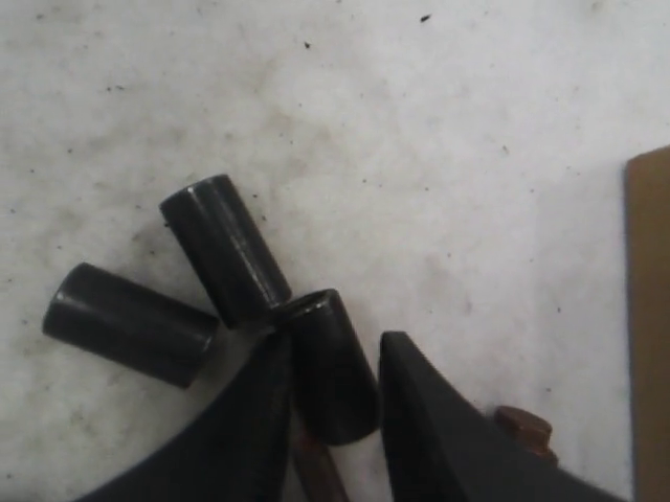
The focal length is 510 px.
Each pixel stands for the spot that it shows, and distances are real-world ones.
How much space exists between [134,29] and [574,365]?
5.53 inches

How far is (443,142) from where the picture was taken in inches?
5.23

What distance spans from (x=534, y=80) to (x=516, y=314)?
0.205 feet

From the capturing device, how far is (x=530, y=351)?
0.14m

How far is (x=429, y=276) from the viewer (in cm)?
13.3

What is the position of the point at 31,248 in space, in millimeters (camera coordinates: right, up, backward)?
(-68, -5, -116)

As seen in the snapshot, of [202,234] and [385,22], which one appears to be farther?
[385,22]

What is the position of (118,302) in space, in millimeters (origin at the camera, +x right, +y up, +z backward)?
(-46, -16, -108)

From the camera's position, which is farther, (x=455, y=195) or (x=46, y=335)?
(x=455, y=195)

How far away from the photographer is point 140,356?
4.20 inches

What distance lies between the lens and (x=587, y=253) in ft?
0.46

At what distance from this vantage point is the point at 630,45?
0.14m

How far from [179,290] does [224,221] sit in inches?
0.96

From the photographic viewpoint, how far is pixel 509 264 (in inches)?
5.37

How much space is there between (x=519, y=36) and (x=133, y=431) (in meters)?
0.14

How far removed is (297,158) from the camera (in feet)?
0.41

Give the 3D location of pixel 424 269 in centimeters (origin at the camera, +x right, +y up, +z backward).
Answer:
(2.3, -1.1, -13.2)

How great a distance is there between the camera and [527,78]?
0.449ft

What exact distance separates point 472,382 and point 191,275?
0.254 ft

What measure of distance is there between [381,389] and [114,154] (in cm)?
8.1
